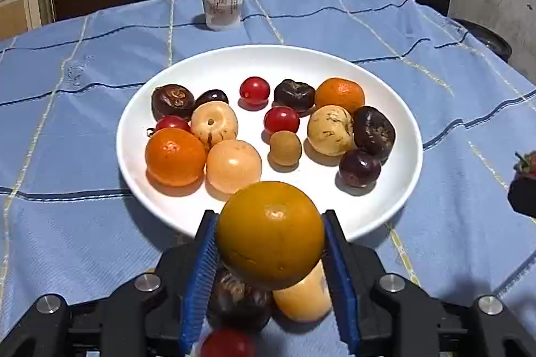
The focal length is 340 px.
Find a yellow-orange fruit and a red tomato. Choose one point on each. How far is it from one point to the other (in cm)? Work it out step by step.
Yellow-orange fruit: pixel (271, 234), depth ≈ 9.5 cm
Red tomato: pixel (226, 355), depth ≈ 14.9 cm
Gap across the image ≈ 9.0 cm
Depth gap = 14.9 − 9.5 = 5.4 cm
Total distance = √(gap across the image² + depth gap²) = √(9.0² + 5.4²) = 10.5 cm
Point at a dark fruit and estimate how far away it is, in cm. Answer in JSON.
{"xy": [238, 299], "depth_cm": 17.8}
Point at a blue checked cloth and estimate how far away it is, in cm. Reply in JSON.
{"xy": [56, 133], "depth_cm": 30.2}
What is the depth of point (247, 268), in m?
0.098
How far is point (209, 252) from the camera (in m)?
0.099
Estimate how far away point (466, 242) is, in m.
0.224
